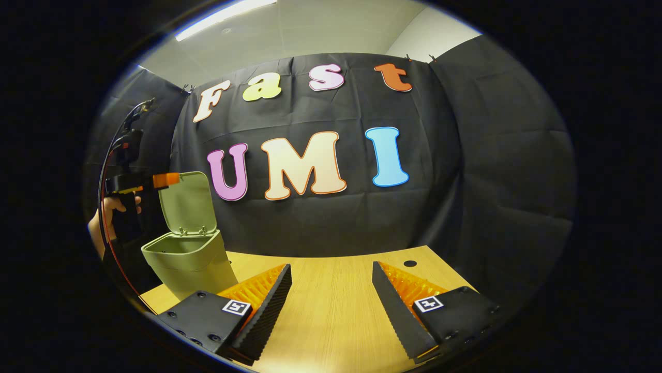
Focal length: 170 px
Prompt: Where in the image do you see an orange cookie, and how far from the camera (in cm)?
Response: I don't see an orange cookie.

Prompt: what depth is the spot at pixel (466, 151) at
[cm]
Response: 68.4 cm or so.

